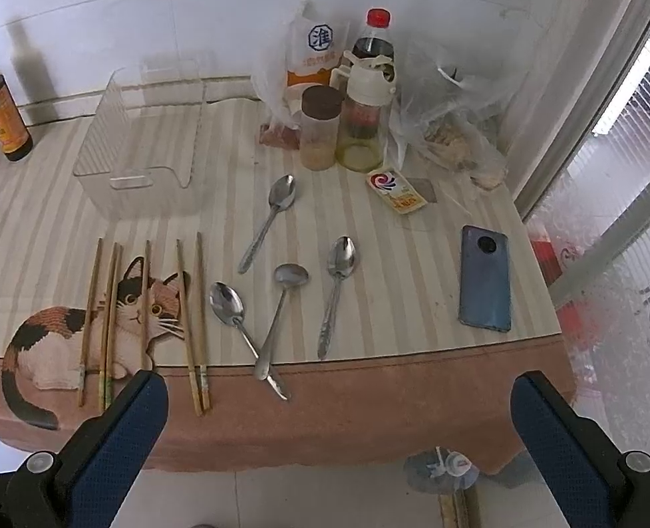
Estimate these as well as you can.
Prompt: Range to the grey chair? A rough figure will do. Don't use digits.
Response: No grey chair in view

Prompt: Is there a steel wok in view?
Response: No

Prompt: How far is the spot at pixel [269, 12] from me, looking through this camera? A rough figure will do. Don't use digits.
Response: Five hundred sixty-five millimetres

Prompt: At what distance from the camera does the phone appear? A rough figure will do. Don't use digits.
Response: Five hundred forty millimetres

